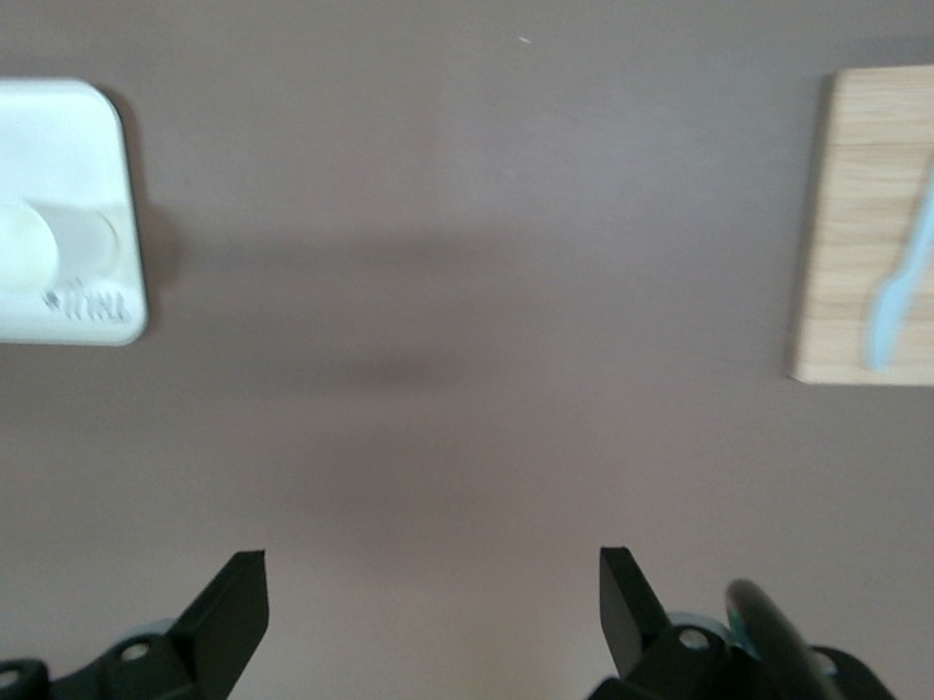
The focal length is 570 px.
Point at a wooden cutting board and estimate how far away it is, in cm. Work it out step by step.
Location: (880, 127)
Edge pixels: (863, 70), (863, 382)
Size in the image = 382 - 70 = 312 px
Physical size ≈ 23.7 cm
Depth = focal length × physical size / size in the image = 570 × 23.7 / 312 = 43.3 cm
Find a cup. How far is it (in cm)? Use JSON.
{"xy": [44, 258], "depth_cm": 45.0}
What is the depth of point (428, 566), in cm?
55.3
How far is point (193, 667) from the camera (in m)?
0.111
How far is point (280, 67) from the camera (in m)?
0.450
